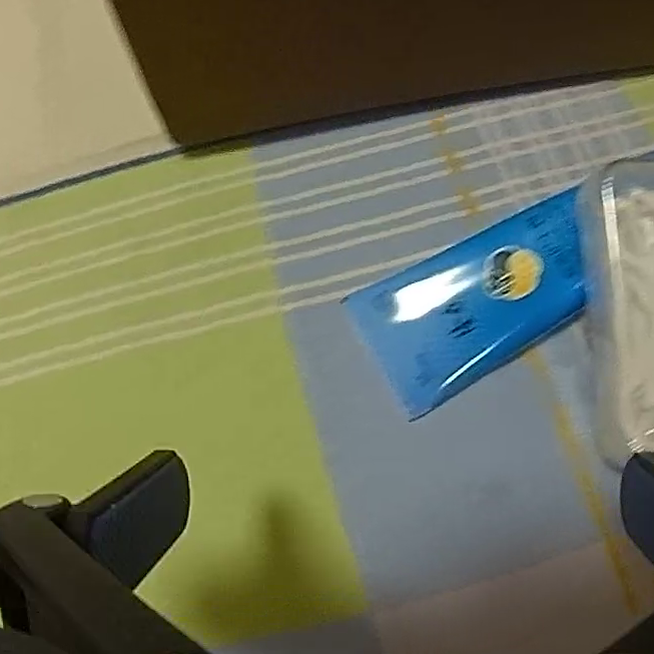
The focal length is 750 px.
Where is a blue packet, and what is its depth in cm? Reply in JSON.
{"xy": [464, 310], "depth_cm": 22.9}
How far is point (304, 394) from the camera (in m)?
0.23
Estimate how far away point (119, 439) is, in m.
0.22
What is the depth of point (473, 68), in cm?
25.9
